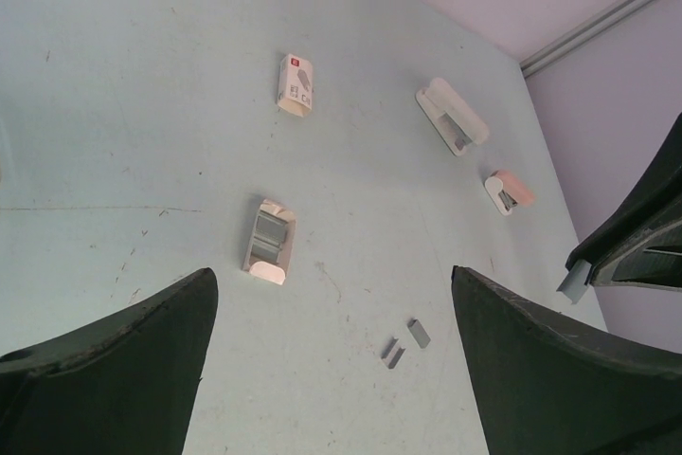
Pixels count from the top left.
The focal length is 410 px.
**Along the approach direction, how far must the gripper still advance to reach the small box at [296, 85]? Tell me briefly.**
26.7 cm forward.

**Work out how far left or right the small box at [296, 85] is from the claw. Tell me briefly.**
3.8 cm to the left, roughly.

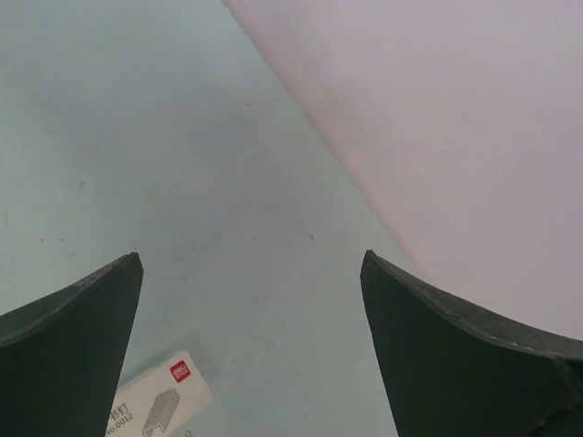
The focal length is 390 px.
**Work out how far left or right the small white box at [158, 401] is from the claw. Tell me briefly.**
4.3 cm to the left, roughly.

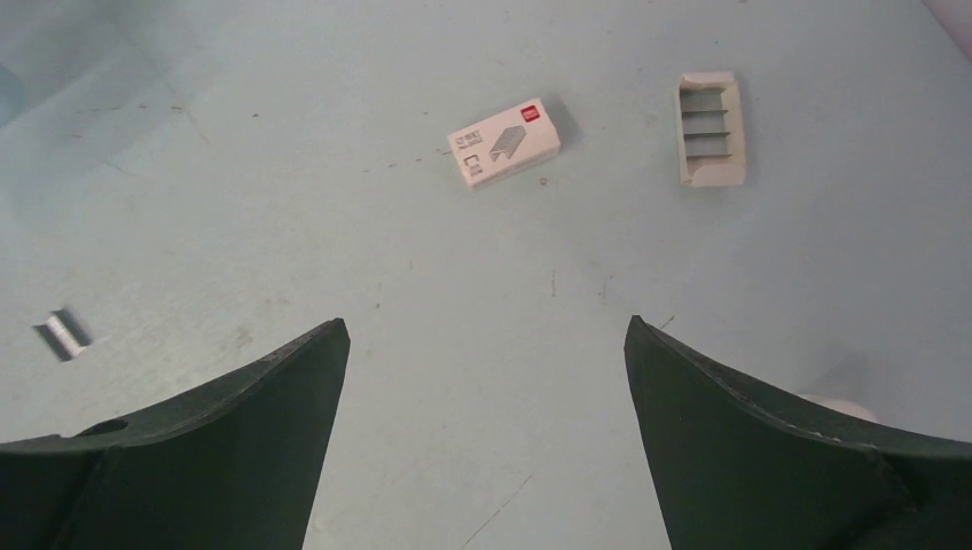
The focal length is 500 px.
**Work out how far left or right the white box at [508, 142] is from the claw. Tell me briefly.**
1.2 cm to the right, roughly.

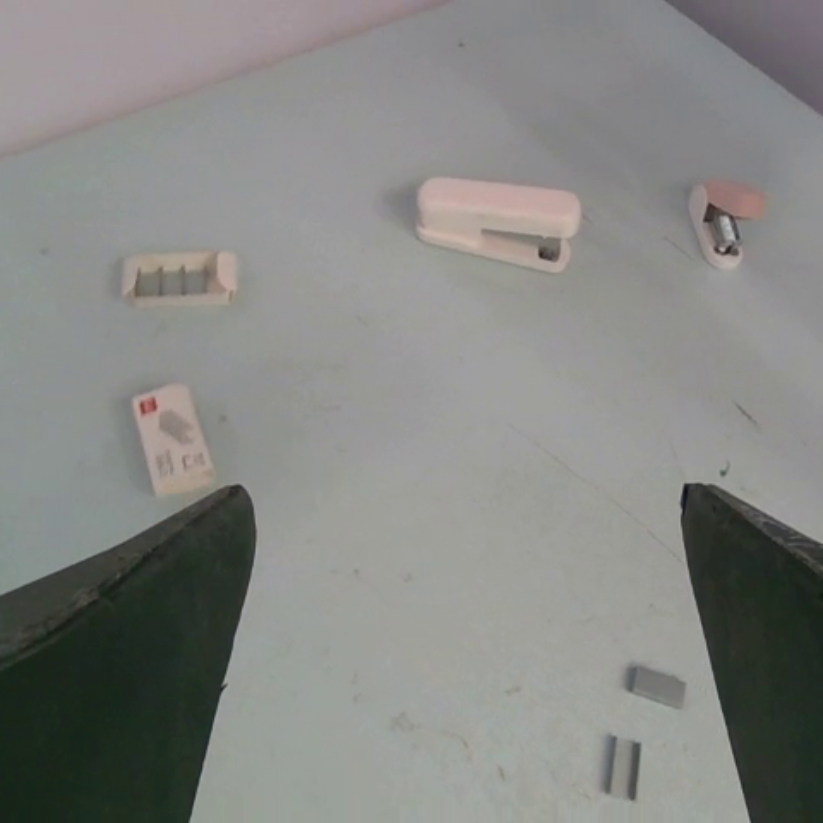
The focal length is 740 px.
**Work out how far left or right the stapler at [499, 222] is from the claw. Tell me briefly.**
1.8 cm to the right, roughly.

